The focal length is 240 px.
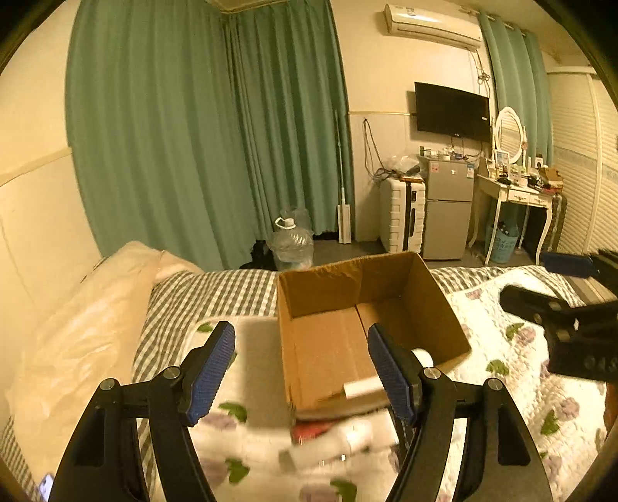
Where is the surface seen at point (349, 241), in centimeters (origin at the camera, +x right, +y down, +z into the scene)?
(45.4, -21.0, 213.9)

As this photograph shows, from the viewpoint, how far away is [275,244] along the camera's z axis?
1529mm

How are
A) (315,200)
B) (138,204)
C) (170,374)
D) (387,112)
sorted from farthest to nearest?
(315,200) > (387,112) > (138,204) > (170,374)

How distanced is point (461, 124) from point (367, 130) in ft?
2.677

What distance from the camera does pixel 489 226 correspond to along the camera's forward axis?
148.5cm

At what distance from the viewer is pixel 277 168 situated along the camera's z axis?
77.07 inches

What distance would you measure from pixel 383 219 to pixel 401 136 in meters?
0.719

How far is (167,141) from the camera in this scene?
95.0 cm

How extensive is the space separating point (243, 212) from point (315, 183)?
2.172ft

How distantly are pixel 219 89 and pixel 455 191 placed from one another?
1886mm

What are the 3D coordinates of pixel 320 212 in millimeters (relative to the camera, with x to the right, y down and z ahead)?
(186, -471, 2100)

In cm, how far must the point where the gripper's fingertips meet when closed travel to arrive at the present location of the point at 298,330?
25.3

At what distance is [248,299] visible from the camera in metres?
0.445

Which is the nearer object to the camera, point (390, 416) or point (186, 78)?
point (390, 416)

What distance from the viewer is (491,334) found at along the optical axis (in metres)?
0.298

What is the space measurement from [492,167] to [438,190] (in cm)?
63.7

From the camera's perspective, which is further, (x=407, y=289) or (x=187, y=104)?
(x=187, y=104)

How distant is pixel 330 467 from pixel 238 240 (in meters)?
1.746

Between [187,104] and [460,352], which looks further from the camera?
[187,104]

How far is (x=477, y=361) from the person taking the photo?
0.275 m

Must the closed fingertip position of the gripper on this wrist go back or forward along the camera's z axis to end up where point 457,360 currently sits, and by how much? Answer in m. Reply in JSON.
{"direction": "forward", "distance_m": 0.077}

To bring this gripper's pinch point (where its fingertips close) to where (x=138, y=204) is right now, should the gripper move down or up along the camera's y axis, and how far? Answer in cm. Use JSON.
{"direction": "up", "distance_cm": 30.9}

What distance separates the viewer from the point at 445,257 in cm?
163.3

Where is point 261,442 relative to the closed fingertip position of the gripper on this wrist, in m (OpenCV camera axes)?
(-0.045, 0.176, 0.091)

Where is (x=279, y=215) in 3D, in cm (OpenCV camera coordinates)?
(-19.4, -45.5, 216.0)

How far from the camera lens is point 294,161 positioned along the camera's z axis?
6.245 feet

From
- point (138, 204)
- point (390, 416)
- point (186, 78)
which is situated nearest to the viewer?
point (390, 416)
